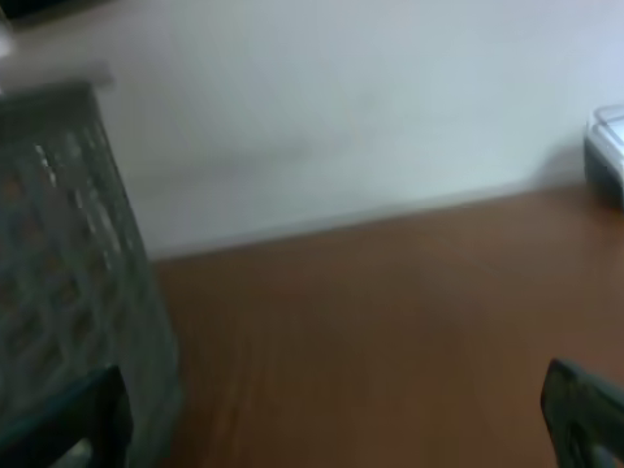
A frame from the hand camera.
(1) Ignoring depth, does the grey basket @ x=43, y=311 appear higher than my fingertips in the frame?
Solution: Yes.
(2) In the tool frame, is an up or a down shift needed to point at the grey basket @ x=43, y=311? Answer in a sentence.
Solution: To aim directly at the grey basket @ x=43, y=311, the end effector must shift, in its own frame, down.
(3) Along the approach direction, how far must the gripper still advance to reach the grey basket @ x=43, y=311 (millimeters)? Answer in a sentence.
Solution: The axial distance from the jaws to the grey basket @ x=43, y=311 is 122 mm.
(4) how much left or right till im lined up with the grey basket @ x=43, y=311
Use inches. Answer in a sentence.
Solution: The lateral shift required before the jaws line up with the grey basket @ x=43, y=311 is 6.5 in to the left.
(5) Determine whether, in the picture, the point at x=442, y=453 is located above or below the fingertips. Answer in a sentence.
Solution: In the picture, the point at x=442, y=453 is below the fingertips.
